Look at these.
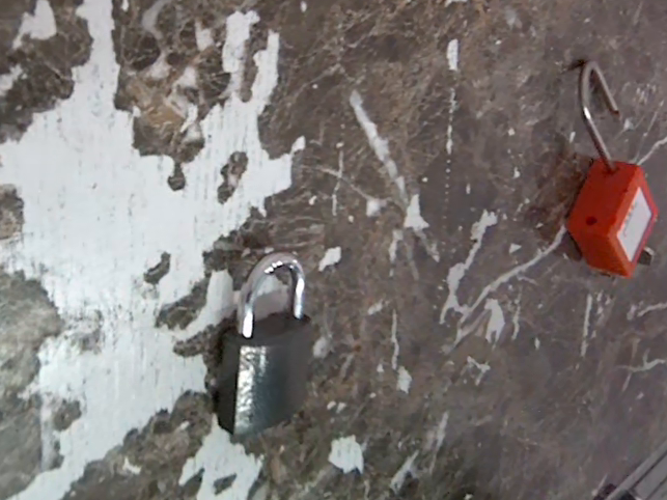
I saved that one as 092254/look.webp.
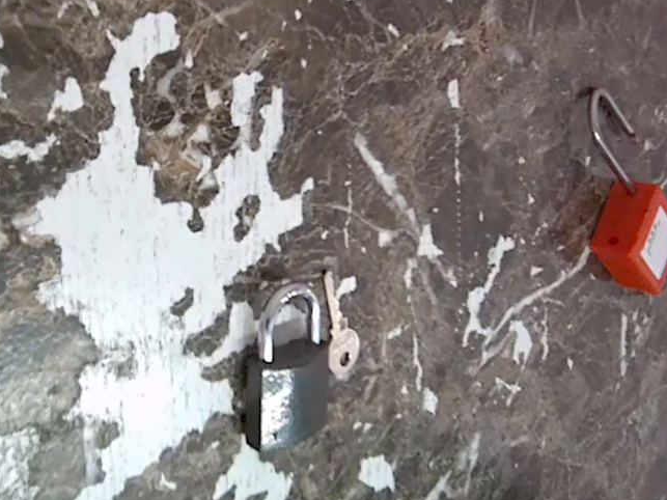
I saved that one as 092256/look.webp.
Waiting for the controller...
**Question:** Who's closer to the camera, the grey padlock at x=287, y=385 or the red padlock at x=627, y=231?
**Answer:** grey padlock

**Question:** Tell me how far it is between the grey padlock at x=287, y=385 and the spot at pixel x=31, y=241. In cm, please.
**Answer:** 10.1

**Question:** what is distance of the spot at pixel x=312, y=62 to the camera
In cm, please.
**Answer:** 23.2

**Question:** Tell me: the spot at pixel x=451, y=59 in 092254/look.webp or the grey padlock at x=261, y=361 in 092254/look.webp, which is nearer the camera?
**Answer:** grey padlock at x=261, y=361 in 092254/look.webp

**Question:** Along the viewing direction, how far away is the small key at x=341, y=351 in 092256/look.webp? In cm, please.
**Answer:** 27.1

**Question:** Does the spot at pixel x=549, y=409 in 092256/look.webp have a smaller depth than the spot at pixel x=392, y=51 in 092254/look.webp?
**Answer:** No

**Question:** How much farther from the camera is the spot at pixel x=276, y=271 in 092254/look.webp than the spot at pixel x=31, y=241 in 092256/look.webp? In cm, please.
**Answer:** 5.7

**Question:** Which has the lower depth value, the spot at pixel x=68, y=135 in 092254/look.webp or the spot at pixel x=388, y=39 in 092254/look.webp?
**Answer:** spot at pixel x=68, y=135 in 092254/look.webp

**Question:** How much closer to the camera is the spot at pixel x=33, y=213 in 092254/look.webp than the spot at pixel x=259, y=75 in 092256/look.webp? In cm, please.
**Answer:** 6.8

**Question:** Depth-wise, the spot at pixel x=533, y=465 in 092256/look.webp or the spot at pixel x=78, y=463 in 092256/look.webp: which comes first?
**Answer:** spot at pixel x=78, y=463 in 092256/look.webp

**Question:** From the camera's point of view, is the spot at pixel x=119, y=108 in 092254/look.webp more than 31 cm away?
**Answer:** No

